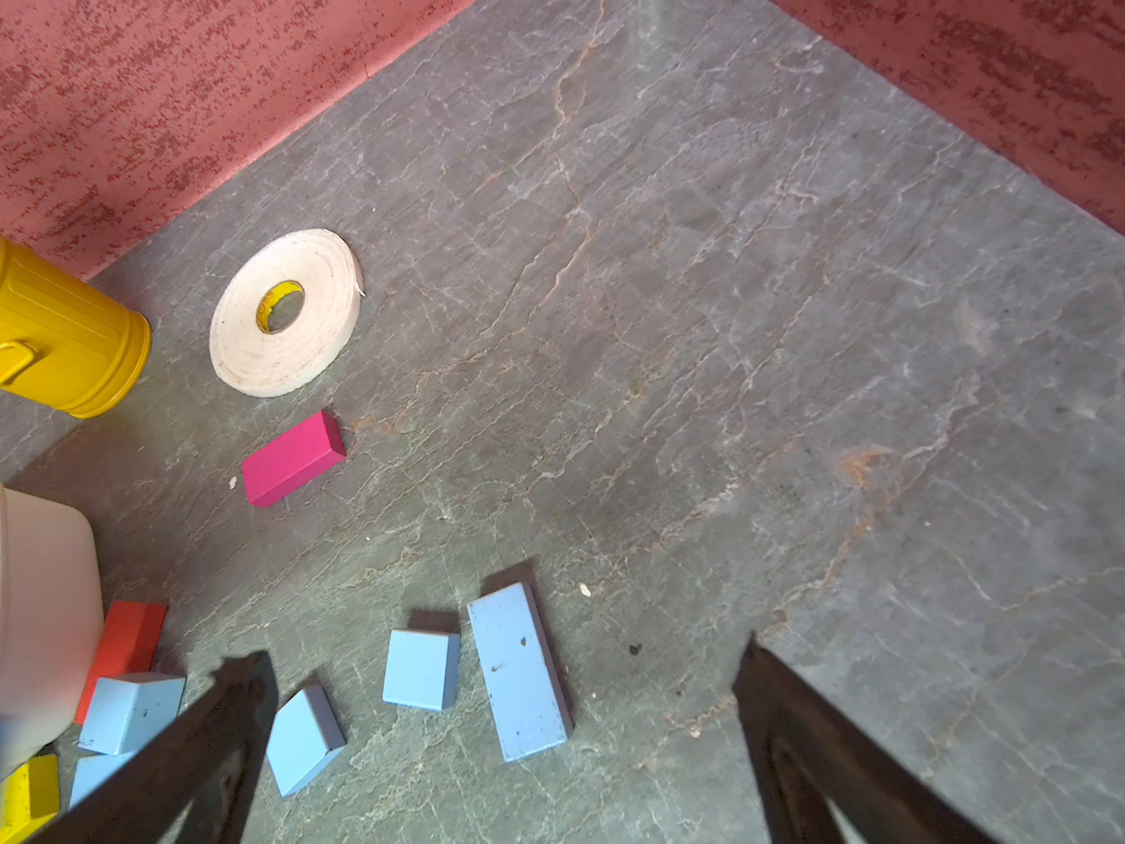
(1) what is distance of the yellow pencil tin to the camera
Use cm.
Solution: around 31.0 centimeters
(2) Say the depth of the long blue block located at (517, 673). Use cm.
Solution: around 20.3 centimeters
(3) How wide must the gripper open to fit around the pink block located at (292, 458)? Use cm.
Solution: around 3.2 centimeters
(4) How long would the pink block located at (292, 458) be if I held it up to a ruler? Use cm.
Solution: around 6.5 centimeters
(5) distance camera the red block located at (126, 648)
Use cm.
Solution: around 27.1 centimeters
